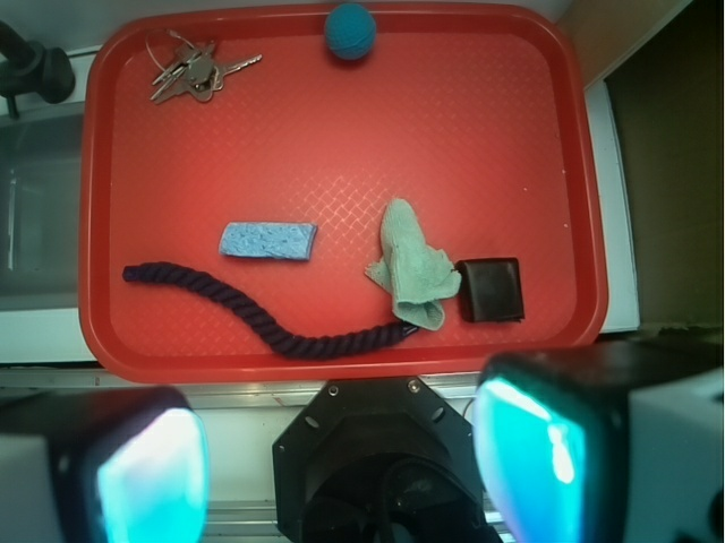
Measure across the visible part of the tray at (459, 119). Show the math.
Actual size: about 42.8 cm
Edge pixels: (82, 200), (595, 182)
Size in pixels = sqrt((595 - 82)^2 + (200 - 182)^2) = 513 px
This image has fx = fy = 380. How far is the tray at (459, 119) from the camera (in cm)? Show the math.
Distance from the camera = focal length * actual size / size in pixels = 380 * 42.8 / 513 = 31.7 cm
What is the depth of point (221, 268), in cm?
30.7
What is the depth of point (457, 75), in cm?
32.3
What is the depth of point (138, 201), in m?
0.31
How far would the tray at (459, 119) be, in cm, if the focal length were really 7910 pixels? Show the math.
Distance from the camera = focal length * actual size / size in pixels = 7910 * 42.8 / 513 = 659.9 cm
